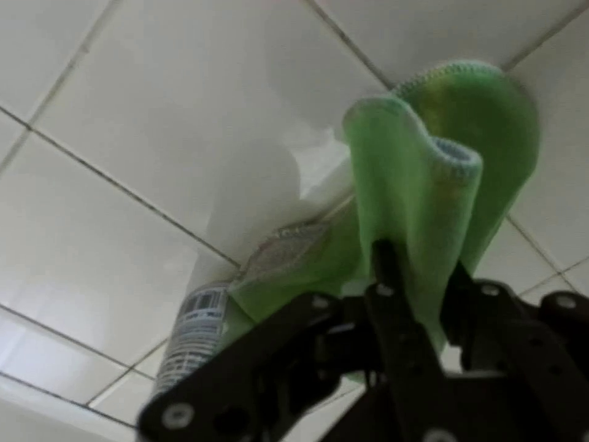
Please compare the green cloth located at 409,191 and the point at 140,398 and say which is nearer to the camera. Pretty sure it's the green cloth located at 409,191.
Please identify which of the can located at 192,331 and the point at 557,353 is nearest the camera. Pretty sure it's the point at 557,353.
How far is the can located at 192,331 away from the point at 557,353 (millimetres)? About 149 mm, straight-line.
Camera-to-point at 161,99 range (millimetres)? Approximately 176 mm.
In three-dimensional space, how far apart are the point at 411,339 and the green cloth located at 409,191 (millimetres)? I get 55 mm.
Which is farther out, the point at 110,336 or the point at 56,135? The point at 110,336 is farther.
